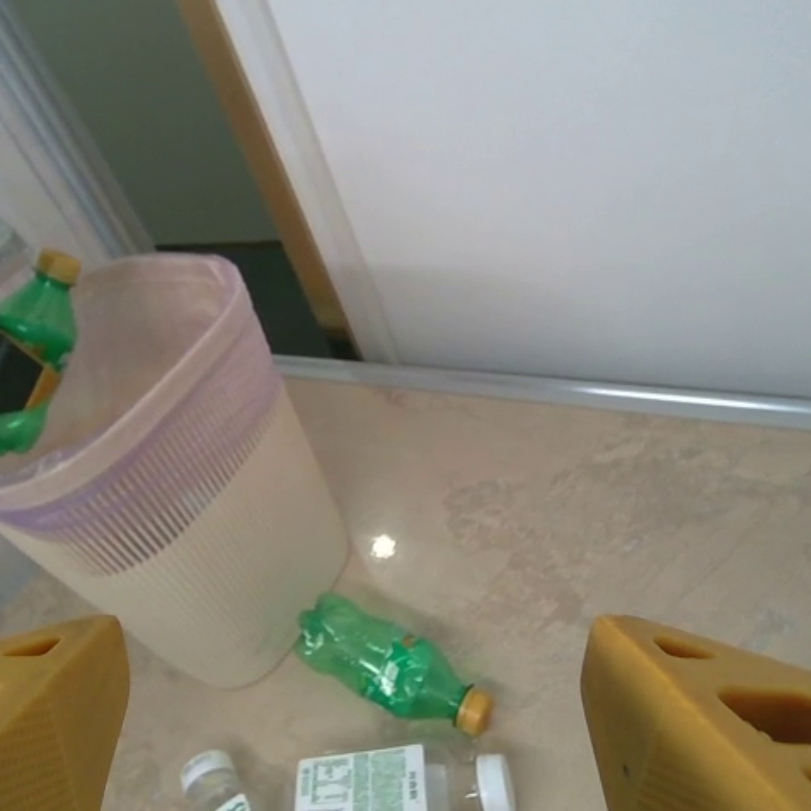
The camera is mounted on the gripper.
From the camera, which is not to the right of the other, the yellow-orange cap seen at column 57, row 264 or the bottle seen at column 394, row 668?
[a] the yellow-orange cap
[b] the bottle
[a]
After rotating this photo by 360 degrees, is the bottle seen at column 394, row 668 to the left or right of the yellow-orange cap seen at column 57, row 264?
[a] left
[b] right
[b]
